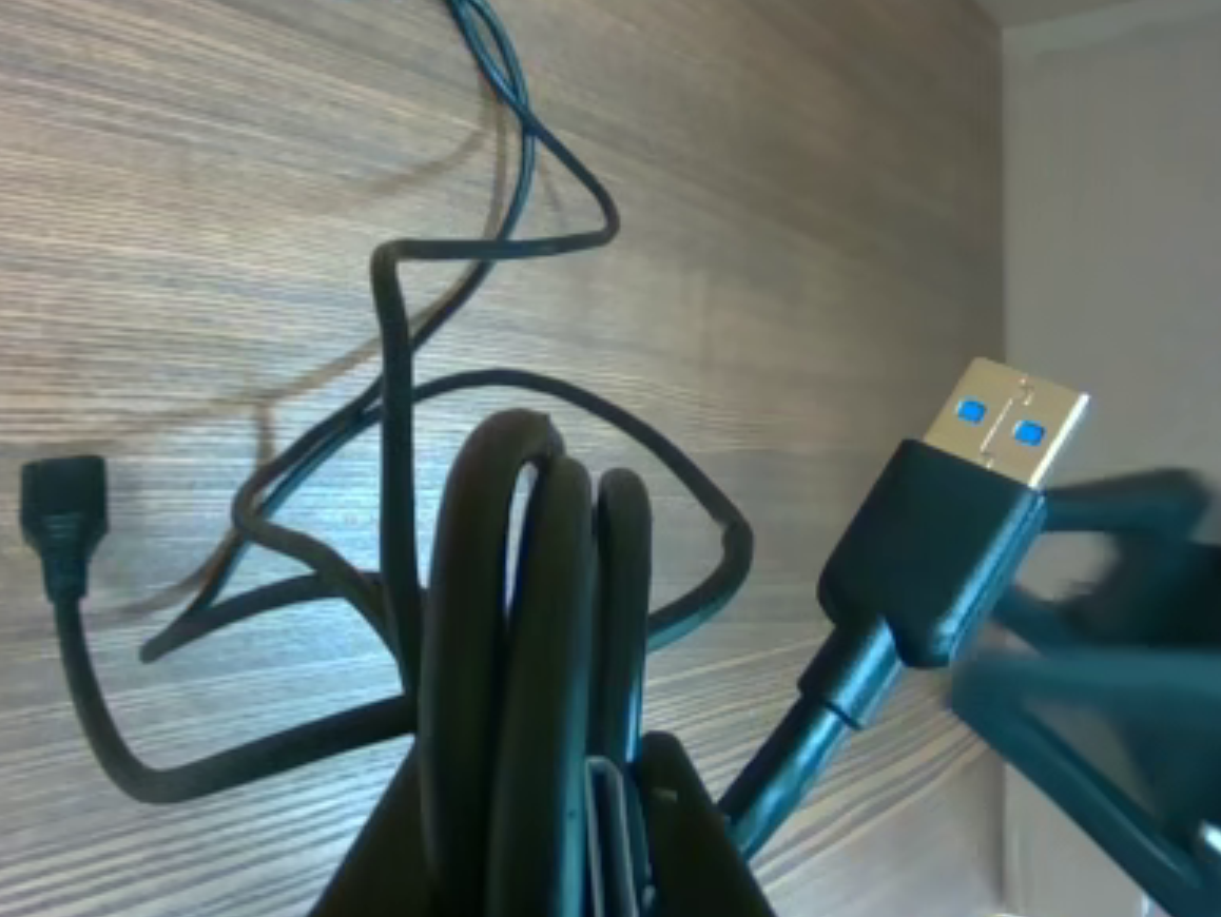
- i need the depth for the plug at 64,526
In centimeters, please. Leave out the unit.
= 31.3
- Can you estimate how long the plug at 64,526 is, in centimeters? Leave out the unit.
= 4.5
